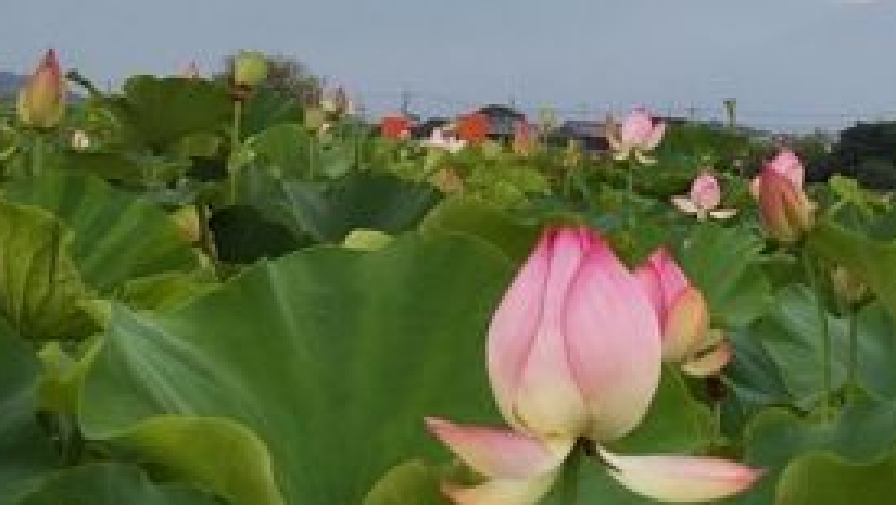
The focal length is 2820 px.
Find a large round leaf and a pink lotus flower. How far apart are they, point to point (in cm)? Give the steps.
Large round leaf: pixel (311, 389), depth ≈ 148.6 cm
Pink lotus flower: pixel (575, 386), depth ≈ 142.7 cm
Gap in the image plane ≈ 14.5 cm
Depth gap = 148.6 − 142.7 = 5.9 cm
Straight-line distance = √(gap in the image plane² + depth gap²) = √(14.5² + 5.9²) = 15.7 cm
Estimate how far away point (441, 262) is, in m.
1.494
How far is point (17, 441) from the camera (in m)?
1.529
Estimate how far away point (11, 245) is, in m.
1.620
